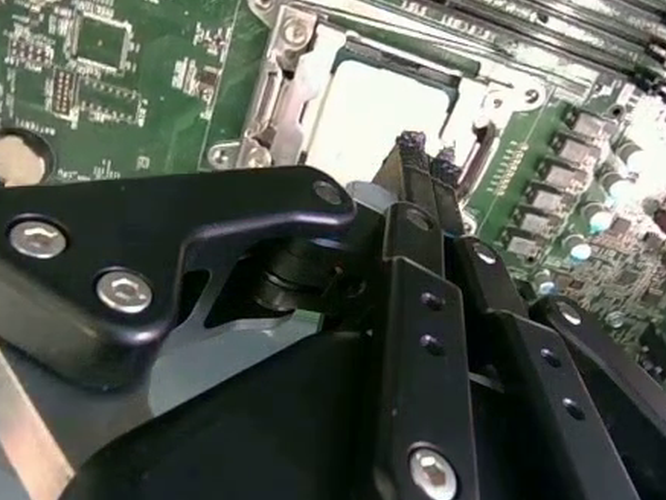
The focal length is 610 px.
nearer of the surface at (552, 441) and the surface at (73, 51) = surface at (552, 441)
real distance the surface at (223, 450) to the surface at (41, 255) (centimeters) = 3.1
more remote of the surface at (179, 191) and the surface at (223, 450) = surface at (179, 191)
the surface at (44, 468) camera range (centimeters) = 6.8
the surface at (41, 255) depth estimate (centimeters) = 7.2
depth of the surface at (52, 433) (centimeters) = 6.6
